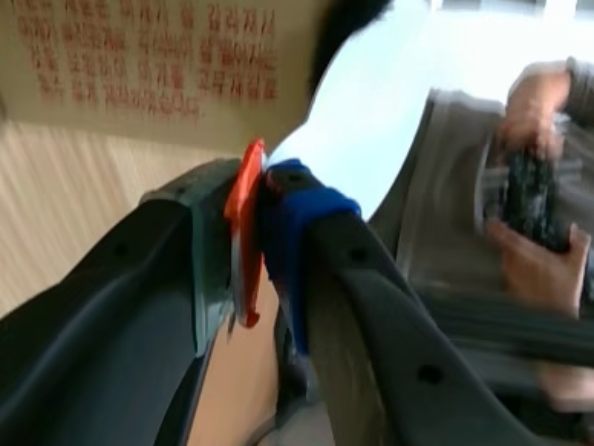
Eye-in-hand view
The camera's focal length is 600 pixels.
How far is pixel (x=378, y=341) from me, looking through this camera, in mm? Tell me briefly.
Roughly 71 mm from the viewpoint.
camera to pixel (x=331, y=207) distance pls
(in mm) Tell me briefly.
Approximately 102 mm.
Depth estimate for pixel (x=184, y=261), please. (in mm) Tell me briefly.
It's about 97 mm away.
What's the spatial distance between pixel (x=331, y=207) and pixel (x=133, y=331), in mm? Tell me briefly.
Straight line: 38 mm.
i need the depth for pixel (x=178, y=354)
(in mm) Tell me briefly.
It's roughly 100 mm from the lens.
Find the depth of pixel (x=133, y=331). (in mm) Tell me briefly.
Looks like 82 mm.
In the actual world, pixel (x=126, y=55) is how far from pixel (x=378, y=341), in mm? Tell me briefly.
About 112 mm apart.
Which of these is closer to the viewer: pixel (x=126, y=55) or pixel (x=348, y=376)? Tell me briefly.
Pixel (x=348, y=376) is in front.
